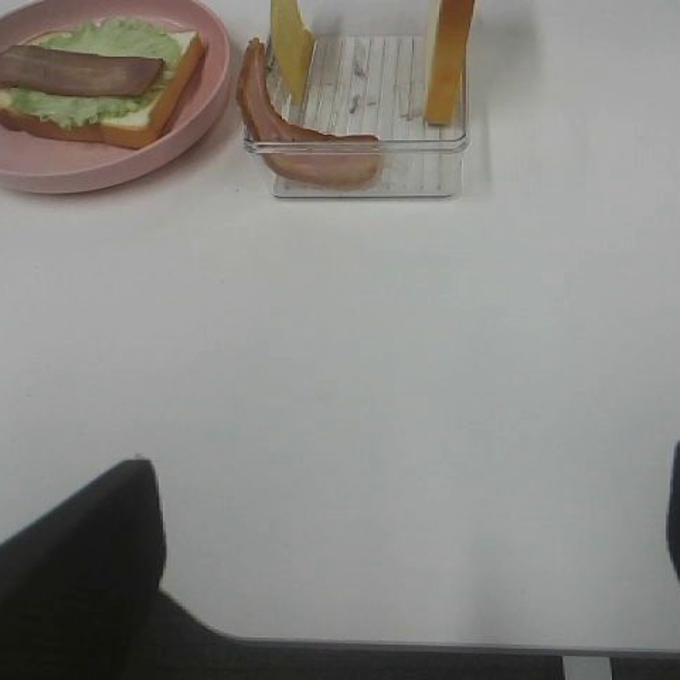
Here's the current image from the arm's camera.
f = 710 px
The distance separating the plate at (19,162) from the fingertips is 0.444 m.
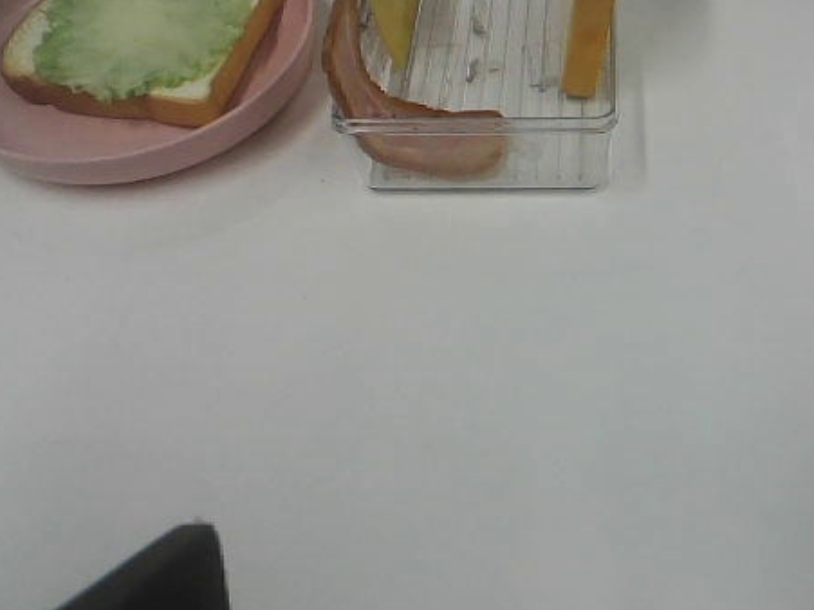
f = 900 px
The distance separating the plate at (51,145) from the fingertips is 0.441 m.
